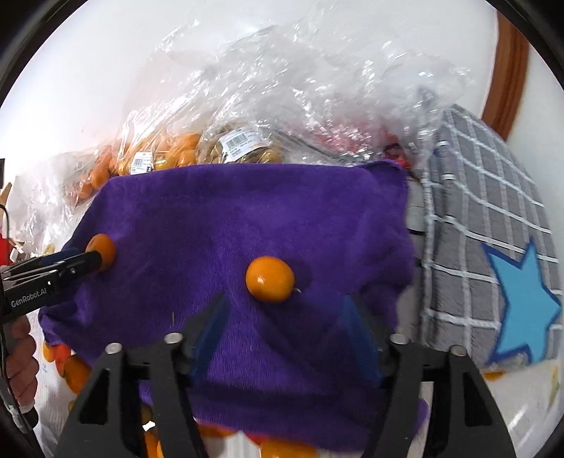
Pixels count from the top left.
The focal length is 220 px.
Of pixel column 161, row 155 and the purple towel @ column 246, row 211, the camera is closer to the purple towel @ column 246, row 211.
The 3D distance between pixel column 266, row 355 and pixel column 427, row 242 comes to 0.16 m.
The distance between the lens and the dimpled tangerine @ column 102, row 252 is 0.16 m.
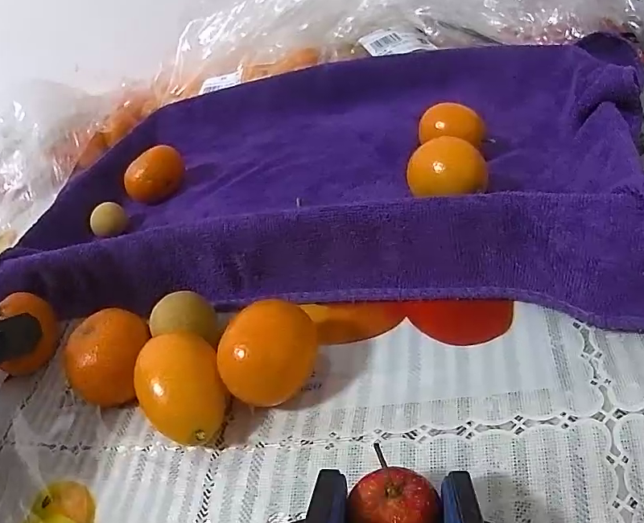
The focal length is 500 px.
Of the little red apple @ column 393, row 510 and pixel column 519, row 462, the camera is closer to the little red apple @ column 393, row 510.
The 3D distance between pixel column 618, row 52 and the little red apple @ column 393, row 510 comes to 0.32 m.
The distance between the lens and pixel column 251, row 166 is 0.31 m.
